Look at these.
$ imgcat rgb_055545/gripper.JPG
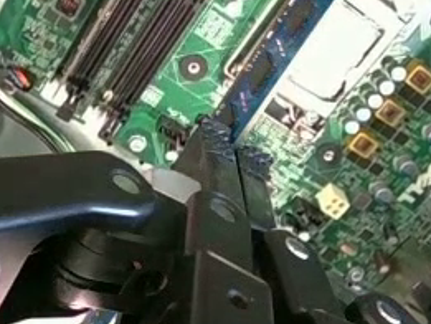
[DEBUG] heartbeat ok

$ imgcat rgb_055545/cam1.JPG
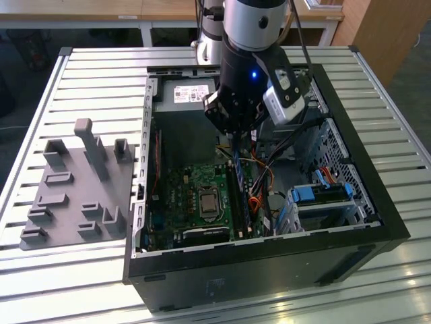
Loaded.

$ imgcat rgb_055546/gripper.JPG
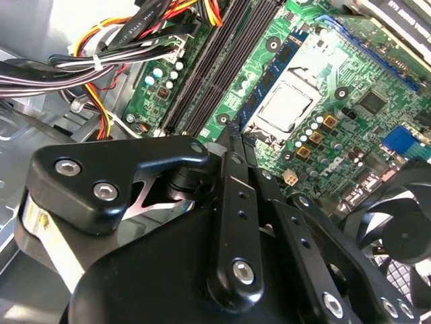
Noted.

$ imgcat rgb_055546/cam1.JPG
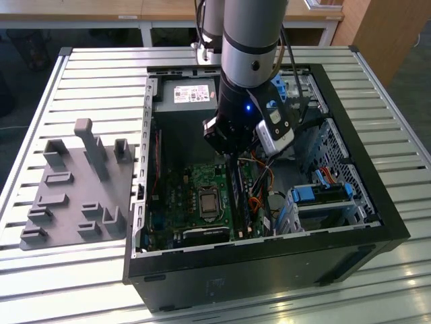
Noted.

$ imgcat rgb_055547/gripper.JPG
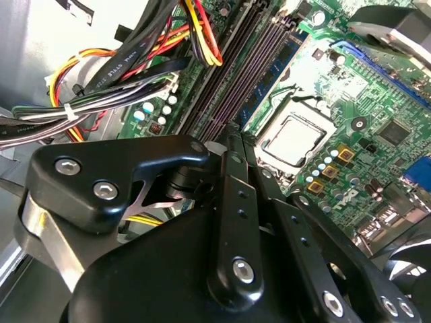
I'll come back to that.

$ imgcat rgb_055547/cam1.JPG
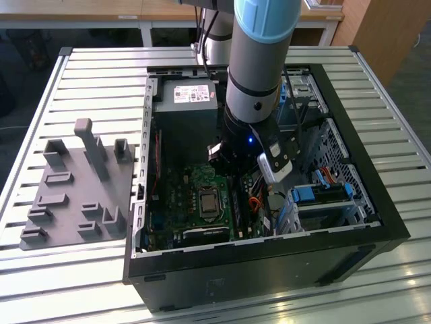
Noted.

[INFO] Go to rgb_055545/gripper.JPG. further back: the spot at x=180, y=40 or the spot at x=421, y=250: The spot at x=421, y=250
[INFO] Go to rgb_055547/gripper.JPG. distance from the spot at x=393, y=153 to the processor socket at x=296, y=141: 8.5 cm
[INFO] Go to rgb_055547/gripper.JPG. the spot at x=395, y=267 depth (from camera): 19.8 cm
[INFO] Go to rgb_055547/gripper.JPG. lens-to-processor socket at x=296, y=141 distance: 20.5 cm
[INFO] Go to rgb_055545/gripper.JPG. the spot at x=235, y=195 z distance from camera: 13.9 cm
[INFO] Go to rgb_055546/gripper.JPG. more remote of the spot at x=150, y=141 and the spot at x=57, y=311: The spot at x=57, y=311
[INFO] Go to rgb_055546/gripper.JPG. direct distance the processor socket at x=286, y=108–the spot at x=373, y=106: 7.8 cm
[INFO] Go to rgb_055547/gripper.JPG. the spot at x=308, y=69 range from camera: 18.1 cm
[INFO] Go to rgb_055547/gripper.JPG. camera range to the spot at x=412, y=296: 17.3 cm
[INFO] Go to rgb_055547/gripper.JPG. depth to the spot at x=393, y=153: 21.6 cm
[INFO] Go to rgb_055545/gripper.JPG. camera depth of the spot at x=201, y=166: 15.0 cm
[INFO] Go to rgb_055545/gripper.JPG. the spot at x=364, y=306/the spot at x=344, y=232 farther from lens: The spot at x=344, y=232
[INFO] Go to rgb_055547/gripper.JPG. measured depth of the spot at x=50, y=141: 18.1 cm
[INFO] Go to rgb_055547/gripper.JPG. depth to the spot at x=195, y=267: 6.6 cm
